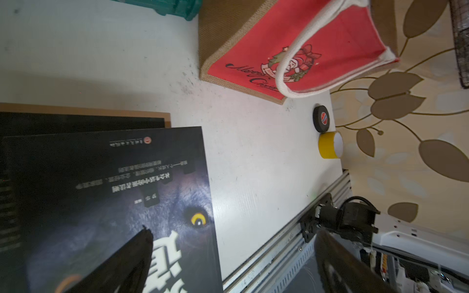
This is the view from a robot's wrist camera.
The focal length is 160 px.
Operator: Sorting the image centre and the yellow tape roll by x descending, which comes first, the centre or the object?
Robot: the object
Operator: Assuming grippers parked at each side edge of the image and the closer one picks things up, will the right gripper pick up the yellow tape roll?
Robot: yes
